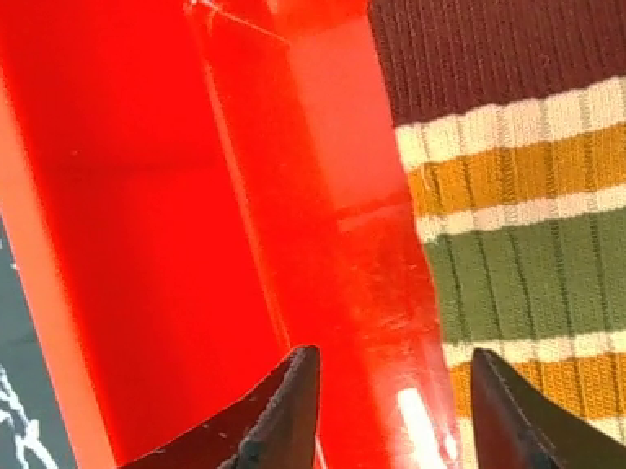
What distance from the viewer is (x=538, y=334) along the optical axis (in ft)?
0.54

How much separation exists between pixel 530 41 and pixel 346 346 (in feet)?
0.34

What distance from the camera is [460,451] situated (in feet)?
0.61

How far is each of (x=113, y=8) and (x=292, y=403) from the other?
0.13 metres

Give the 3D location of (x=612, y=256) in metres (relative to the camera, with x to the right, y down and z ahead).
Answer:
(0.078, 0.006, 0.159)

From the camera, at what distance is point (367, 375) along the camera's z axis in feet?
0.66

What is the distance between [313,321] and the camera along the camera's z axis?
207 millimetres

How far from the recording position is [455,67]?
0.17m

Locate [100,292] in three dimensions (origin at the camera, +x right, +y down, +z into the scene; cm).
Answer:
(-5.0, 1.4, 16.0)

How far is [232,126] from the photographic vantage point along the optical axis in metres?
0.21

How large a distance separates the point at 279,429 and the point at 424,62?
0.379ft

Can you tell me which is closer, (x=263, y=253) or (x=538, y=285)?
(x=538, y=285)

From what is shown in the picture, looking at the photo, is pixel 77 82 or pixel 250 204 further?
pixel 250 204

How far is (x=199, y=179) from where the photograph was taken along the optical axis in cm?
20.0

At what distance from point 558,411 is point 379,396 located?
0.354 ft

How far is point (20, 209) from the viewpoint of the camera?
155 millimetres

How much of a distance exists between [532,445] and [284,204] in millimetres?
137

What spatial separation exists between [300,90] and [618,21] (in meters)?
0.09

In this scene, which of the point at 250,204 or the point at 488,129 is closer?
the point at 488,129

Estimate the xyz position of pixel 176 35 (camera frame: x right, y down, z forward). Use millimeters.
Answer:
(-41, -61, 206)

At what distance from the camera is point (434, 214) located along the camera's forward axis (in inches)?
6.97
